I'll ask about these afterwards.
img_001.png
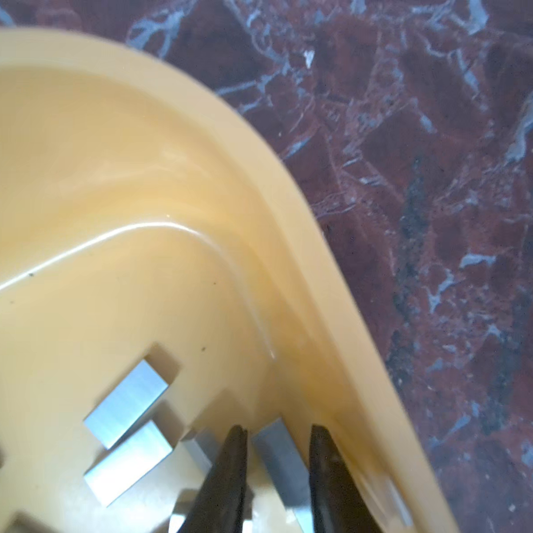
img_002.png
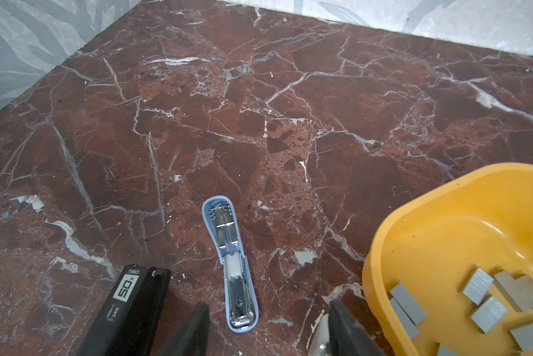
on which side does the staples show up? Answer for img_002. Right
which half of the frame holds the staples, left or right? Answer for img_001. Left
